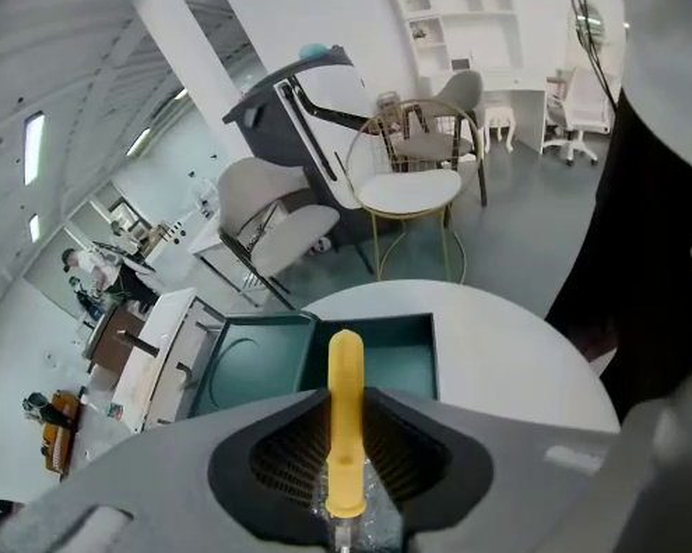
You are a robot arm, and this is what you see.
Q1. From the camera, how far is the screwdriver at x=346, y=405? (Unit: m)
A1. 0.10

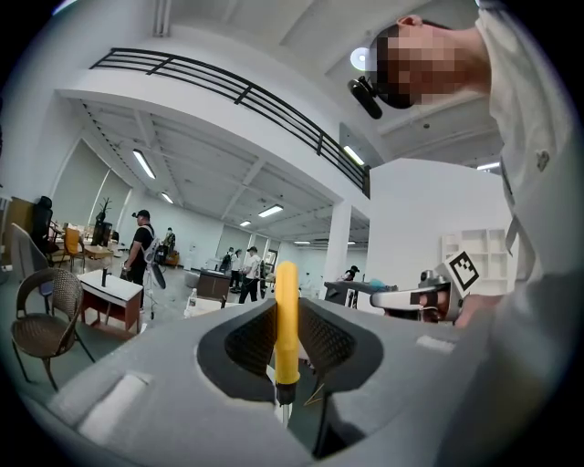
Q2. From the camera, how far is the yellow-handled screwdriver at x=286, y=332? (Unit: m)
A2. 0.10

